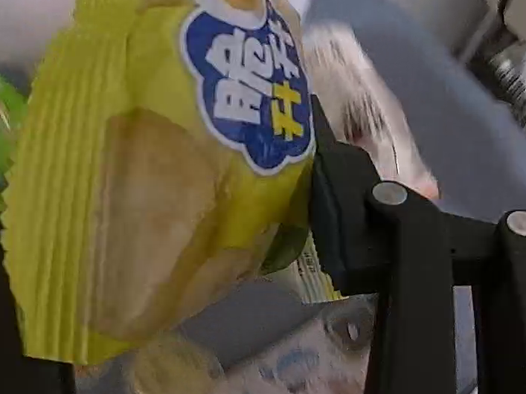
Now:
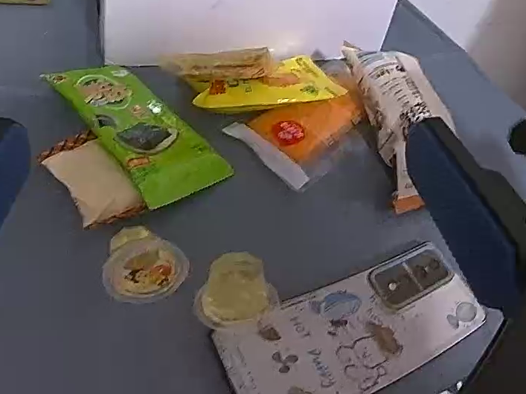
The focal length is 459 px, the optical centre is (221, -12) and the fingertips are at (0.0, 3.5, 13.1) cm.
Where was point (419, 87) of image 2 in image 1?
[360, 74]
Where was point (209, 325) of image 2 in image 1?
out of view
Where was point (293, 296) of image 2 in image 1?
[237, 362]
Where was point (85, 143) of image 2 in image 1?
out of view
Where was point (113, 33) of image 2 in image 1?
out of view
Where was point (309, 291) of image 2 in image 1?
[256, 352]
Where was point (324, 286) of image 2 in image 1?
[271, 343]
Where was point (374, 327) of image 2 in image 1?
[338, 384]
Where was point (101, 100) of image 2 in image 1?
out of view
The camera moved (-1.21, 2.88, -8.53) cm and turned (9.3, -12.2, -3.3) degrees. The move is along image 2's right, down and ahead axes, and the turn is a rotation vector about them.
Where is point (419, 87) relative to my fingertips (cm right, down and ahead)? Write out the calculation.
Match in image 1: (360, 74)
Lens distortion: noticeable, but triangulation still works here
Without the rotation = (360, 74) rotated by (-9.3, 12.2, 3.3) degrees = (478, 179)
Disparity in y = 179 - 87 = 92 px
Pixels from centre = 179 - (-12) = 191 px
Depth = (focal length · move down - pixels from centre · move ahead) / disparity = (459 · 2.88 - 191 · (-8.53)) / 92 = (1321.92 - (-1629.23)) / 92 = 2951.15 / 92 = 32.1 cm
Right of the camera ≈ 15.1 cm
Down from the camera ≈ 7.5 cm
Offset = (right, down, depth) - fingertips = (15.1, 7.5, 32.1) - (0.0, 3.5, 13.1) = (15.1, 4.0, 19.0) cm
If I closed now, would that point be between the fingertips? no
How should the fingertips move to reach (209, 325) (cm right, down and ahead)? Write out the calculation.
Match in image 1: out of view, so can't triangulate
Depth by eye ≈ 19.2 cm
Right of the camera ≈ -0.6 cm
Down from the camera ≈ 17.6 cm
Offset = (right, down, depth) - fingertips = (-0.6, 17.6, 19.2) - (0.0, 3.5, 13.1) = (-0.6, 14.1, 6.1) cm
If I closed now, would that point be between the fingertips? no
